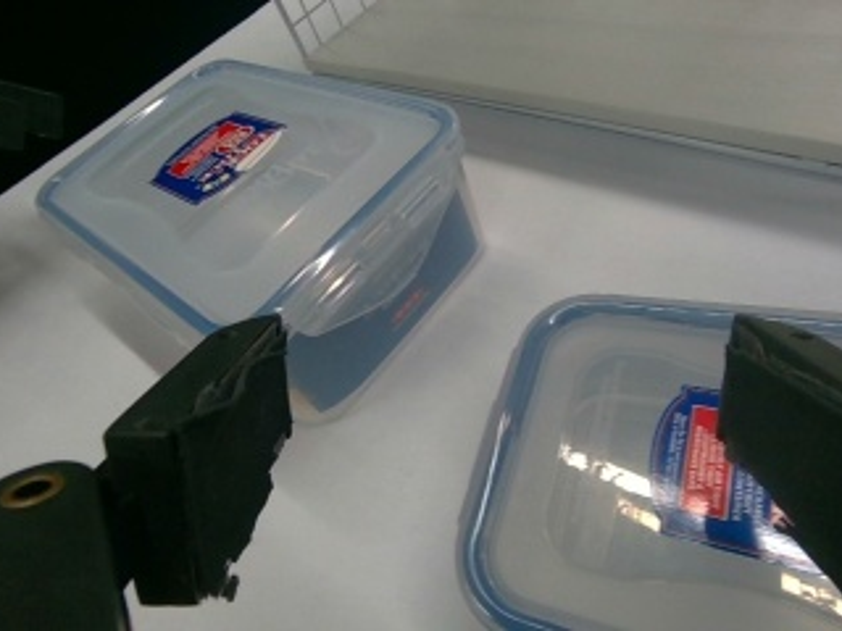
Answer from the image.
Determine the physical width of the container near (x=267, y=198). In m, please. Roughly is fine.

About 0.12 m, judging by the image.

How far from the lid near (x=595, y=553) is the container near (x=267, y=198) (m)? Roughly is fine.

Around 0.16 m, point to point.

